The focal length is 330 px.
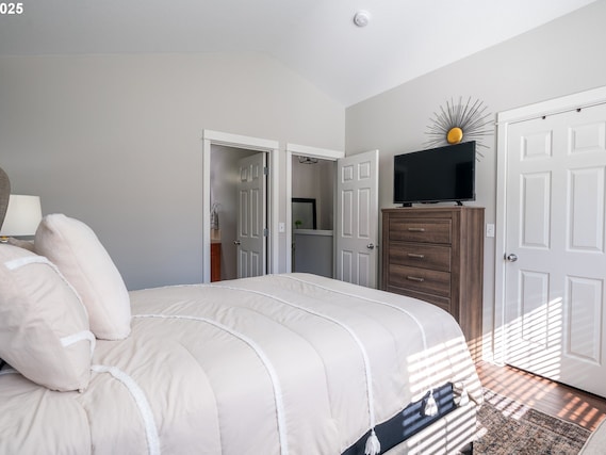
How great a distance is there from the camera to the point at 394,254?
3.16 m

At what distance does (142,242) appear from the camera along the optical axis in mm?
3113

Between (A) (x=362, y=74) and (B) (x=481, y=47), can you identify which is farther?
(A) (x=362, y=74)

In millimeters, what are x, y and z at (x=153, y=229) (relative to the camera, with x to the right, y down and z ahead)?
(-1406, 21, 3170)

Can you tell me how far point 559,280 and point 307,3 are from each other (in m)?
3.05

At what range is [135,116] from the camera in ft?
10.1

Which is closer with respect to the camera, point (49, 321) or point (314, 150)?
point (49, 321)

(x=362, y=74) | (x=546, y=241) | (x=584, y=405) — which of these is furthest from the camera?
(x=362, y=74)

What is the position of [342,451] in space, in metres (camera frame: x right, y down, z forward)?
(0.13, 0.74, 1.08)

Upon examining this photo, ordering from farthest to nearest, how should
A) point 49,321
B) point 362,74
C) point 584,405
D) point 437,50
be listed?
point 362,74
point 437,50
point 584,405
point 49,321

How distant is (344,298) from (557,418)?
161 centimetres

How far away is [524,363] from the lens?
2.61 meters

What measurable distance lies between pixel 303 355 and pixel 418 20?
3.05 m

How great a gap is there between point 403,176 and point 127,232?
2.71 metres

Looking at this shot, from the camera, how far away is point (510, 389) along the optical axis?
2.35m

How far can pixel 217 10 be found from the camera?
9.00 feet

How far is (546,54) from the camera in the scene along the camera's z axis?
2.47m

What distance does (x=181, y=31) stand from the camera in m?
2.91

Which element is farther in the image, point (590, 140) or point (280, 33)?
point (280, 33)

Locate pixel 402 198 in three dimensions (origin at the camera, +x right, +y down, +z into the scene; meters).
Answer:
(1.03, -0.30, 3.38)

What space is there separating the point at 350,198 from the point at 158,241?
2177 mm

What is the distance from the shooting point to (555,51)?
7.95 ft

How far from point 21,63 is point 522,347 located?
4617 mm
